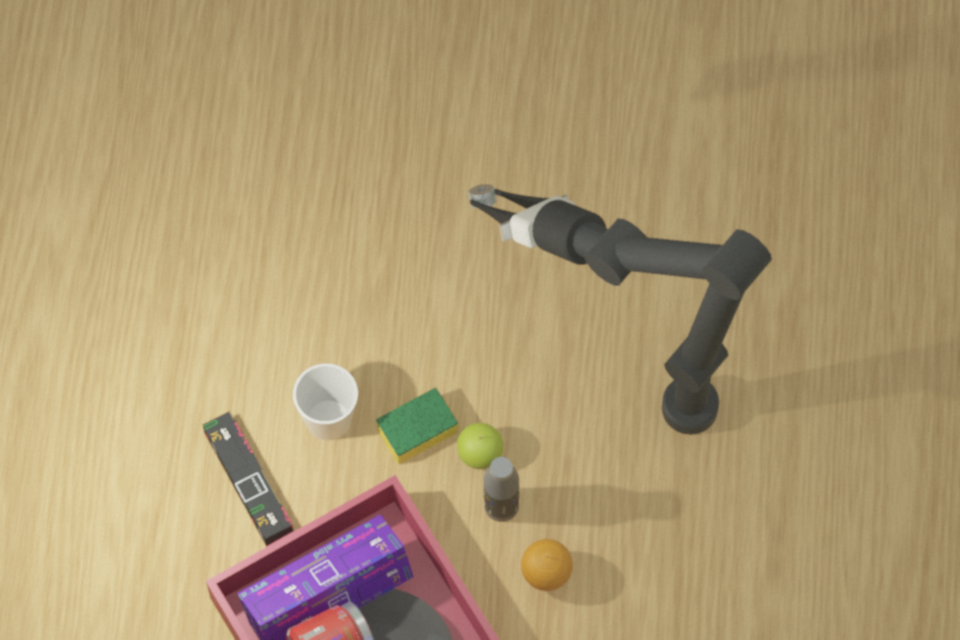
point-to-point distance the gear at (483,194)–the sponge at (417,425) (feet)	1.1
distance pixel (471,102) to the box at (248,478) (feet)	2.2
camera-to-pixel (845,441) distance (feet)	16.1
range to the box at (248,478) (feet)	15.9
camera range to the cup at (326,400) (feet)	16.2
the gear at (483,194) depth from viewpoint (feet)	15.8
